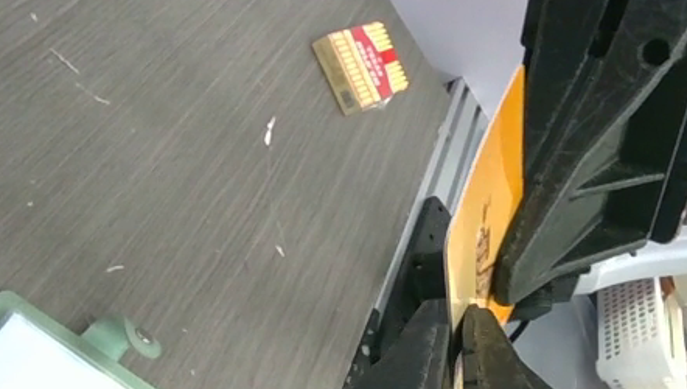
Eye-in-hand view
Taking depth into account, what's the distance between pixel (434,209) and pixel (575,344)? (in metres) 0.341
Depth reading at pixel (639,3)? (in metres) 0.179
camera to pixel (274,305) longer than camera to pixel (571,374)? no
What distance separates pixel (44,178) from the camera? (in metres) 0.362
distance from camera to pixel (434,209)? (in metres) 0.640
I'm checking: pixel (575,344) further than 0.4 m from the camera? yes
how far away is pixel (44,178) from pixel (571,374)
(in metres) 0.647
